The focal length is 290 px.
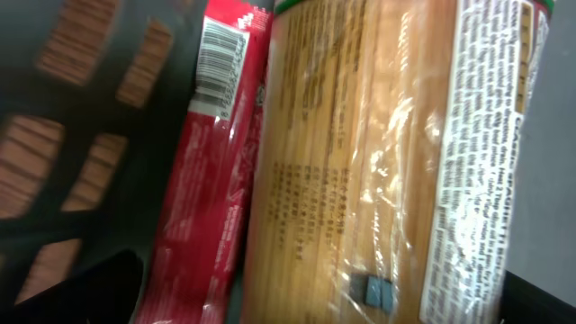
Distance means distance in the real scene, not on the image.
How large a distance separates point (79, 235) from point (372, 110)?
0.097 meters

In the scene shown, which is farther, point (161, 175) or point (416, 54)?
point (161, 175)

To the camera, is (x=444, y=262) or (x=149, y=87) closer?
(x=444, y=262)

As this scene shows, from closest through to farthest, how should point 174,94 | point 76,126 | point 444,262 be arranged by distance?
point 444,262 → point 76,126 → point 174,94

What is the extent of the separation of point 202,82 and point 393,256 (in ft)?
0.228

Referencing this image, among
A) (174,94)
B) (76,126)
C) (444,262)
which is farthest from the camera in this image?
(174,94)

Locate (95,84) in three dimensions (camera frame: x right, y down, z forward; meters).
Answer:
(-0.056, -0.023, 0.083)

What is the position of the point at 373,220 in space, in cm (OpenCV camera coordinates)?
(1.7, 1.2, 6.0)

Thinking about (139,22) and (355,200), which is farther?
(139,22)

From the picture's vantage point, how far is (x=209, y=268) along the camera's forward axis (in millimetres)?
86

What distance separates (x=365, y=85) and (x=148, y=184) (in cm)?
8.2

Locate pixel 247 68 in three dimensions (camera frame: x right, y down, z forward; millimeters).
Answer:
(-13, -29, 89)

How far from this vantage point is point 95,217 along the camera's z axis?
95 millimetres

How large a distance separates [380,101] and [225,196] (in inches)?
2.04

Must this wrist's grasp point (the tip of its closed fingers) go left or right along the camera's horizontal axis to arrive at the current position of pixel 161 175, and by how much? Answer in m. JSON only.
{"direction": "left", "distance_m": 0.046}

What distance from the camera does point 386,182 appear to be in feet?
0.198

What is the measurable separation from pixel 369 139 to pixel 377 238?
2.1 cm

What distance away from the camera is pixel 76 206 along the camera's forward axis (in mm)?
90

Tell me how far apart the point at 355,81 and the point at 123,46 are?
6.9 cm

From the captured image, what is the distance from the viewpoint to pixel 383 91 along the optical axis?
6.1cm

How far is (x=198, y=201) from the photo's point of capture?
0.087 m

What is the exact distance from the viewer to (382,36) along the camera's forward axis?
0.061 m

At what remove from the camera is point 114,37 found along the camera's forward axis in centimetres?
8.3

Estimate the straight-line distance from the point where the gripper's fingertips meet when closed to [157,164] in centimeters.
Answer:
5.8

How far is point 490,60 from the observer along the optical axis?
0.058 m

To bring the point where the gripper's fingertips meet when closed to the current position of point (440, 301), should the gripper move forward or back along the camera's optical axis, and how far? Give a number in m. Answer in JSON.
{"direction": "back", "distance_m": 0.038}

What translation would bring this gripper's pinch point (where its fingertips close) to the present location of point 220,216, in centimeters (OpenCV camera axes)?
(-2.0, -1.8, -0.8)
